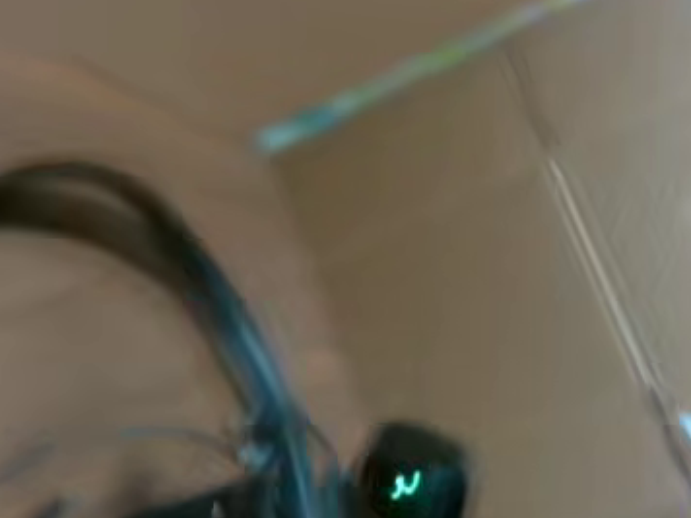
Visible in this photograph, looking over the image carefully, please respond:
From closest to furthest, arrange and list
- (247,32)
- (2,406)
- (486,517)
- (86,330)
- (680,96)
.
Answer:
(2,406)
(86,330)
(247,32)
(680,96)
(486,517)

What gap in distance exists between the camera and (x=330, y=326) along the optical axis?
109.1cm

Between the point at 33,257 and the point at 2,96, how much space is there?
15.8cm

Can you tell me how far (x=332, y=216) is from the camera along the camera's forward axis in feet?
3.622

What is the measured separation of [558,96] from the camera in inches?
39.24

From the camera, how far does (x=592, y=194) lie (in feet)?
3.218

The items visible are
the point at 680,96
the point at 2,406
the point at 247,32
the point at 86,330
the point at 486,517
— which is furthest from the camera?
the point at 486,517

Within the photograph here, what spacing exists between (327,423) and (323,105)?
522mm

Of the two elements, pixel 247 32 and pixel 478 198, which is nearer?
pixel 247 32

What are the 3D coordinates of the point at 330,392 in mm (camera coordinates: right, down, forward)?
(-24, 208, 971)

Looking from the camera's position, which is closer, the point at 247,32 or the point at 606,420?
the point at 247,32

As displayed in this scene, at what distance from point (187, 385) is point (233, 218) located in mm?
327

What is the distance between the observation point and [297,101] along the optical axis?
100.9 centimetres

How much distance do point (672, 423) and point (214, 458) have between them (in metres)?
0.698

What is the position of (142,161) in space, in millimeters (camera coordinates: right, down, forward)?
(-237, -113, 725)

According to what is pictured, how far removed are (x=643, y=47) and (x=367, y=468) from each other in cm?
83.1

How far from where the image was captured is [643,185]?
96.1cm

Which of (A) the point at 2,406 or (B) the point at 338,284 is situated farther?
(B) the point at 338,284

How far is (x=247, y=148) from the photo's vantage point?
1063 millimetres

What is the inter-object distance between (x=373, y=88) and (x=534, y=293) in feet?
1.397

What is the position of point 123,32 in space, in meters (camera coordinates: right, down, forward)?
(-0.232, -0.236, 0.648)

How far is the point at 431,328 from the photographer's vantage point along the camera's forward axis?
104.9cm

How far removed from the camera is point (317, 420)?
0.884 m
